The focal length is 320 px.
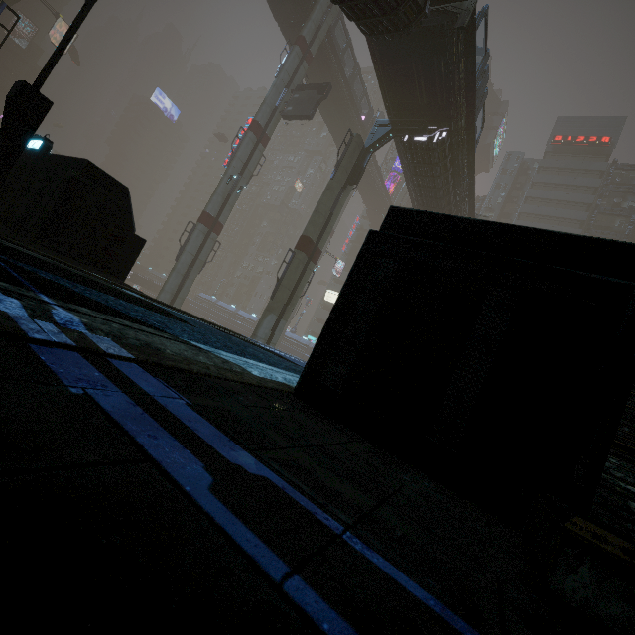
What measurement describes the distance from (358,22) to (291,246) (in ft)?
210

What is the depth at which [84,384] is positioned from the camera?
1039 mm

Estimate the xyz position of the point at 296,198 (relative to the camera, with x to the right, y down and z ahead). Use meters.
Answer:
(-5.20, -28.92, 77.44)

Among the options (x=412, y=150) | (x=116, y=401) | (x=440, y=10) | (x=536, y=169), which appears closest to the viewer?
(x=116, y=401)

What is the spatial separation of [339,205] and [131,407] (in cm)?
2287

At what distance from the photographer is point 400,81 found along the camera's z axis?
1881cm

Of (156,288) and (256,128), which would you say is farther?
(156,288)

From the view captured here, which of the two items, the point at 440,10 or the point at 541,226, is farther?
the point at 541,226

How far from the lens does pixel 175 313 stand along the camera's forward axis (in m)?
5.82

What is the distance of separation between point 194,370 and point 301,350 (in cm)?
5070

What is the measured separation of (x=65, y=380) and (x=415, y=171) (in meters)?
26.5

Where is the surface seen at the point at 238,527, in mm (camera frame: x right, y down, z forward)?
(-172, 459, 694)

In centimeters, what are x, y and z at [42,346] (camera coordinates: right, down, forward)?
(-103, 11, 119)

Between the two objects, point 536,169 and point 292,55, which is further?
point 536,169

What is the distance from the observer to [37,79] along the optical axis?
7.14 metres

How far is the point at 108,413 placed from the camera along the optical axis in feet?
3.03

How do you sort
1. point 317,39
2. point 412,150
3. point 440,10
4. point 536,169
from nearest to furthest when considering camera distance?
point 440,10 < point 412,150 < point 317,39 < point 536,169

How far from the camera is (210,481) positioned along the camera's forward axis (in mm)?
821

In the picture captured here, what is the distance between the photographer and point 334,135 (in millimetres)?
44344

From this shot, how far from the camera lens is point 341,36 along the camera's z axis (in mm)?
35531

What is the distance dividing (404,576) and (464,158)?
26.8 m

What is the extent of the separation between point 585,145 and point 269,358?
228ft

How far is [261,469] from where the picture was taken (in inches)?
40.6
